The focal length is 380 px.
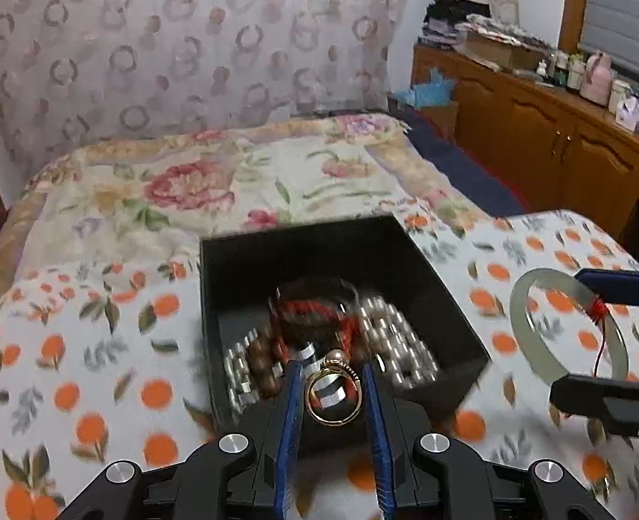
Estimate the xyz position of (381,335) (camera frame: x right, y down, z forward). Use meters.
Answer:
(0.035, 0.043, 0.209)

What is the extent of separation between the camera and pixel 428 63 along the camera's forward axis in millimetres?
1891

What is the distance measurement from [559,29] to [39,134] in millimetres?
2761

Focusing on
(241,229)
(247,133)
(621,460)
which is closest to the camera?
(621,460)

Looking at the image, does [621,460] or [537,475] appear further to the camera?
[621,460]

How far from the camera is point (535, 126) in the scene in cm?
133.1

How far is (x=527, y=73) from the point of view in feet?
4.48

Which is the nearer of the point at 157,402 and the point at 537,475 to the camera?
the point at 537,475

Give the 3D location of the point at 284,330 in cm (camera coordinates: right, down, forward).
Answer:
(-2.0, 4.0, 21.3)

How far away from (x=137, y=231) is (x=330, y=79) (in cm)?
153.8

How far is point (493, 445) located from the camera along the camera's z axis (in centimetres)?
17.9

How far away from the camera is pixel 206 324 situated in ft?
0.58

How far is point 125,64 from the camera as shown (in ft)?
4.92

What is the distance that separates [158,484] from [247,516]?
2.2cm

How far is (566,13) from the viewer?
1277 millimetres

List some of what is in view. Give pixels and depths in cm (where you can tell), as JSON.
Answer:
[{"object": "gold pearl ring", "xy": [332, 396]}, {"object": "bangle", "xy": [524, 327]}, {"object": "floral quilt", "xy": [226, 187], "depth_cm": 95.6}, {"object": "black jewelry box", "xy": [250, 260], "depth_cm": 23.9}, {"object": "red cord bracelet", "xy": [317, 315]}]

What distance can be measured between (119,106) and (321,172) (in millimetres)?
1311

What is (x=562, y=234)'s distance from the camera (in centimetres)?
34.8
